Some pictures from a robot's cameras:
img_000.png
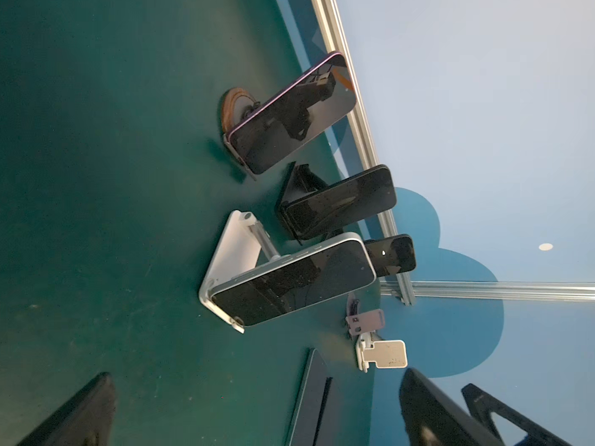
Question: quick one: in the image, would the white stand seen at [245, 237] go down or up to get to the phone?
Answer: Up

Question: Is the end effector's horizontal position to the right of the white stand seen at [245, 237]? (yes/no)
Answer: Yes

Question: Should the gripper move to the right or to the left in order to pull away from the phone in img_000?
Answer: Left

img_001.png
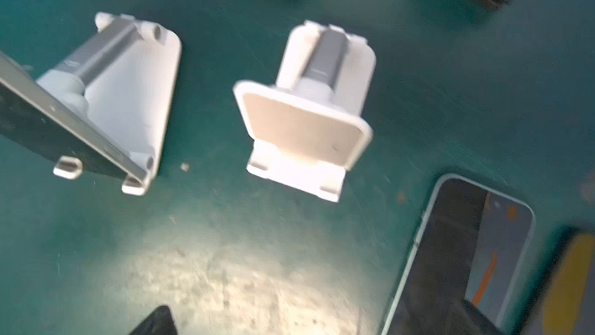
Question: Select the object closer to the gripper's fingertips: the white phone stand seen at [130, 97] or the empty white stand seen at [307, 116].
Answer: The empty white stand

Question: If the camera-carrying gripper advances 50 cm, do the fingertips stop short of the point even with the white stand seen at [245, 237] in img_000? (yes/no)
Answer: No

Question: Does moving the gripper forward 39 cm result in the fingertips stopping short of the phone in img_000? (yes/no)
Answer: No

